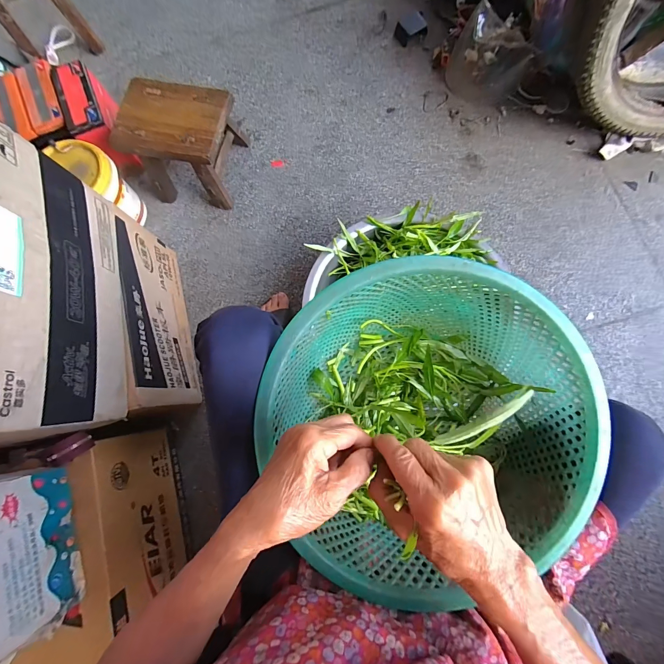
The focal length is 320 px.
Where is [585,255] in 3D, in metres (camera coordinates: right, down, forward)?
(0.624, -0.189, 0.800)

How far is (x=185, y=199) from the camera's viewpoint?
2.881 feet

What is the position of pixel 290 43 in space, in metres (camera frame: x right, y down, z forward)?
(-0.126, -0.872, 0.982)

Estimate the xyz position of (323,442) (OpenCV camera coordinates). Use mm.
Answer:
(-6, 85, 251)

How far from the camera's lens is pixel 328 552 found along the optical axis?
335 mm

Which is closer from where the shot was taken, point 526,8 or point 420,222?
point 420,222

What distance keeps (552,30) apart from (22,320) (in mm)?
1287

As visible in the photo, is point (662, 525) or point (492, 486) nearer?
point (492, 486)

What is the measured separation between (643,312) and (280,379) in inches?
35.56

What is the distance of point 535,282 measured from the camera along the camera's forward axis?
79.7cm

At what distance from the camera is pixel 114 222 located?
0.598 metres

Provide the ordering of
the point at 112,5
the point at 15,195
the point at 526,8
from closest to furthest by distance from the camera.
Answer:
the point at 15,195 < the point at 526,8 < the point at 112,5

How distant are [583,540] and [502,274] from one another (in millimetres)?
282

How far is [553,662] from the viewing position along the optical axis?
0.741 ft

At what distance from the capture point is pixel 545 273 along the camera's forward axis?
0.795 meters

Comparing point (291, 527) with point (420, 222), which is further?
point (420, 222)

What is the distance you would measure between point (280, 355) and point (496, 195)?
801 mm

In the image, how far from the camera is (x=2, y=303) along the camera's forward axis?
14.07 inches

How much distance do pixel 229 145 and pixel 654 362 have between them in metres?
1.160

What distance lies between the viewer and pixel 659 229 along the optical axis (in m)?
0.808

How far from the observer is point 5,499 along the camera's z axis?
1.363 feet

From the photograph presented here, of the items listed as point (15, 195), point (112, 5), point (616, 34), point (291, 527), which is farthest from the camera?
point (112, 5)

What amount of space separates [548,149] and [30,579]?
1333 millimetres
